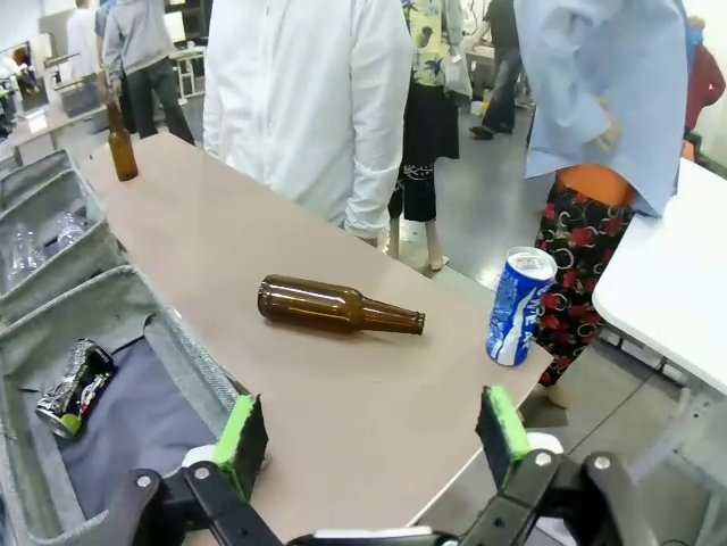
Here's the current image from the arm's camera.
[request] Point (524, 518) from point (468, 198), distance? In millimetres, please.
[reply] Roughly 2689 mm
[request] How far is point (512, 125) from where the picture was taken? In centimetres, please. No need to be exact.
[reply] Roughly 381 cm
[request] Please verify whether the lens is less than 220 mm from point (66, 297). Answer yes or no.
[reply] No
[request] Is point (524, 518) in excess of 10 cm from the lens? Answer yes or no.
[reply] No
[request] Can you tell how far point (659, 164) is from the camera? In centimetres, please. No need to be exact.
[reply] Roughly 64 cm
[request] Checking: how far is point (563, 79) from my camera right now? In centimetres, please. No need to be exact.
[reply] Roughly 56 cm
